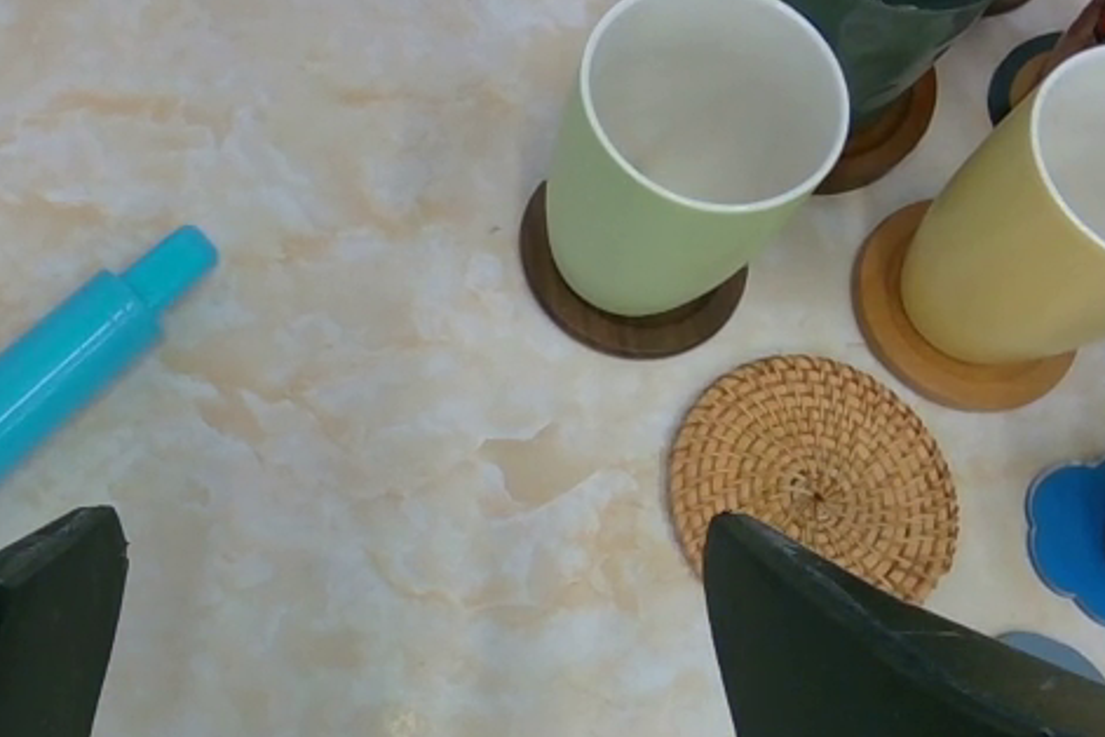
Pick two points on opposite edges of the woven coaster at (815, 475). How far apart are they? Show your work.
Physical span ≈ 11.0 cm
Opposite edges: (667, 455), (956, 489)
Span in pixels = sqrt((956 - 667)^2 + (489 - 455)^2) = 291 px
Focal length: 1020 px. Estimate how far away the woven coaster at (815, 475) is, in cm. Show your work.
Depth = focal length * physical span / span in pixels = 1020 * 11.0 / 291 = 38.6 cm
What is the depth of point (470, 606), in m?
0.36
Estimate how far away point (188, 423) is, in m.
0.37
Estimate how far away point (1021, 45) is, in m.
0.44
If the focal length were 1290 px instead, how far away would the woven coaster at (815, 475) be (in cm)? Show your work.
Depth = focal length * physical span / span in pixels = 1290 * 11.0 / 291 = 48.8 cm
